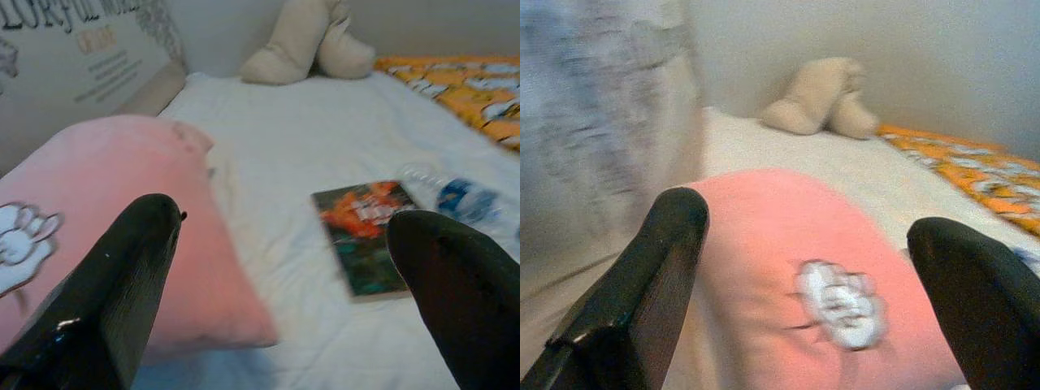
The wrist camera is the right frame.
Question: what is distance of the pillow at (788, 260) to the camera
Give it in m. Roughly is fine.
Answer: 0.31

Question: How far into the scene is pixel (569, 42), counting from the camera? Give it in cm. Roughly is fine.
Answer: 21

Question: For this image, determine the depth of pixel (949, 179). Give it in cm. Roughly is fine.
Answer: 111

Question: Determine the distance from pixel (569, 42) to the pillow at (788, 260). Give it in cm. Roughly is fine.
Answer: 23

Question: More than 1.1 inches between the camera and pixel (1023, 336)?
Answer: yes

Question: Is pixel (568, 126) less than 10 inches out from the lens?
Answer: yes

